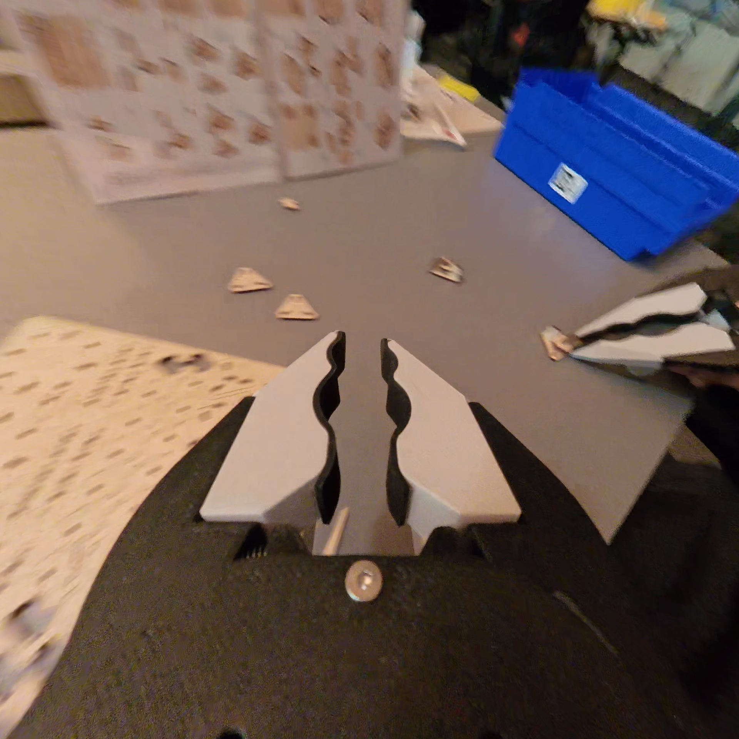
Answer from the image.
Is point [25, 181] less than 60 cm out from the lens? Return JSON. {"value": true}
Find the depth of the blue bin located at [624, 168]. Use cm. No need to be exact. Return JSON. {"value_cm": 38}
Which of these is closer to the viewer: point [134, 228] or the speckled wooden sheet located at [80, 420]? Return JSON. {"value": "speckled wooden sheet located at [80, 420]"}
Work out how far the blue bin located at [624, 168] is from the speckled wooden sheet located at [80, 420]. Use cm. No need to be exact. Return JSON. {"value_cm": 59}
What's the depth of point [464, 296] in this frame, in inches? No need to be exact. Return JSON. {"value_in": 12}
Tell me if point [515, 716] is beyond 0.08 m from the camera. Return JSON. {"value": false}
